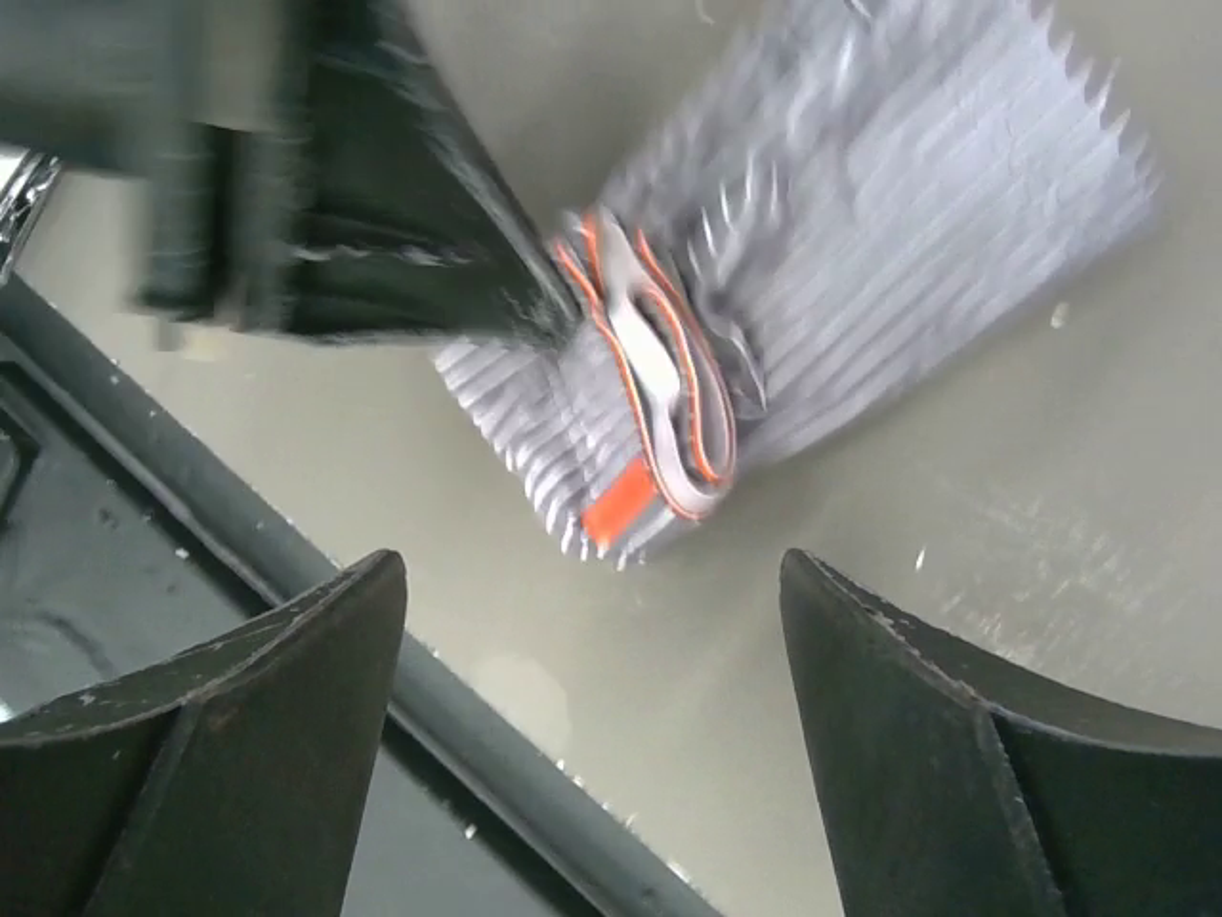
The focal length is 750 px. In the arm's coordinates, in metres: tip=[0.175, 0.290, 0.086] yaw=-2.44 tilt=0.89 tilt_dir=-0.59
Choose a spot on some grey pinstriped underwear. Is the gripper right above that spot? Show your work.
Grey pinstriped underwear: pixel (881, 176)
Going straight down, the gripper lands at: (660, 534)
Offset right in the image ≈ 0.055 m
Offset up in the image ≈ 0.092 m
Image right, in the arm's axes = (cos(yaw), sin(yaw)) = (cos(-2.44), sin(-2.44)) = (-0.764, -0.645)
Image up, in the arm's axes = (-sin(yaw), cos(yaw)) = (0.645, -0.764)
Move = offset right · image right + offset up · image up = 0.055 · (-0.764, -0.645) + 0.092 · (0.645, -0.764) = (0.017, -0.106) m
Goal = tip + move = (0.175, 0.290) + (0.017, -0.106) = (0.192, 0.184) m
Distance to move = √(0.017² + (-0.106)²) = 0.107 m
Lined up (within 0.02 m)? 0.107 ≥ 0.02, so no
